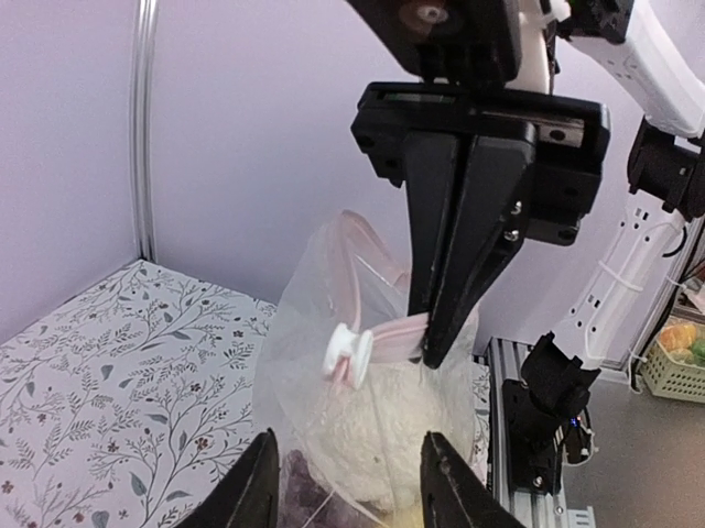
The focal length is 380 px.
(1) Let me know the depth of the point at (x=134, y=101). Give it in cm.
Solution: 60.5 cm
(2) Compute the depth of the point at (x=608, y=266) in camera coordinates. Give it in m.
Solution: 0.330 m
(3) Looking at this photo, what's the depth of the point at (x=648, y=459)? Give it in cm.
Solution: 37.4 cm
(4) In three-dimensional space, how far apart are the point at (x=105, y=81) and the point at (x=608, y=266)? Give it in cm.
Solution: 80.3 cm
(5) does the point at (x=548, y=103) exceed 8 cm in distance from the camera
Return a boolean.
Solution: true
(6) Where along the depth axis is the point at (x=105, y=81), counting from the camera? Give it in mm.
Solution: 523 mm
